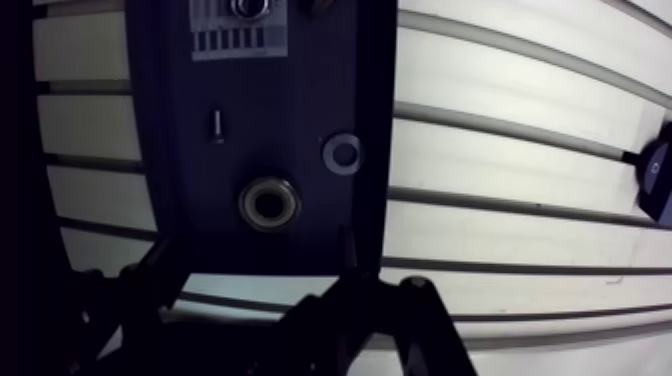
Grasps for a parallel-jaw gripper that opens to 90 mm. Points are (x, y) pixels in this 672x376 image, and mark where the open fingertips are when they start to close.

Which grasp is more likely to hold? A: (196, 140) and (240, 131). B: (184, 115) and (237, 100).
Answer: A

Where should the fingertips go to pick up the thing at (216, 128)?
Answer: [[190, 133], [242, 120]]

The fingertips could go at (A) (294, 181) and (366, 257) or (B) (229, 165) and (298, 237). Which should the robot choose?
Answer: B

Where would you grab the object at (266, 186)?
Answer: [[224, 184], [318, 213]]

